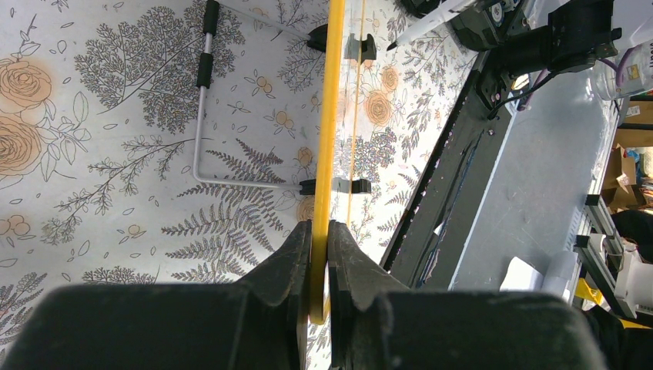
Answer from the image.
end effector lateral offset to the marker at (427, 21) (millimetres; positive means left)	-60
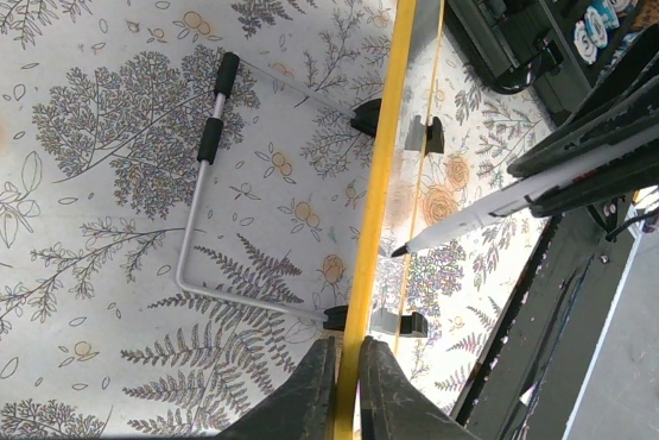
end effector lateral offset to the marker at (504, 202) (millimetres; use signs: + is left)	-52
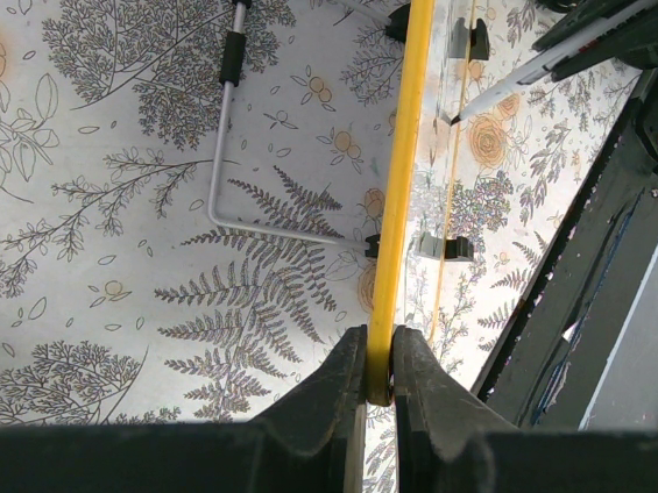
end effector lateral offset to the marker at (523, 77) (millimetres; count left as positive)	-64
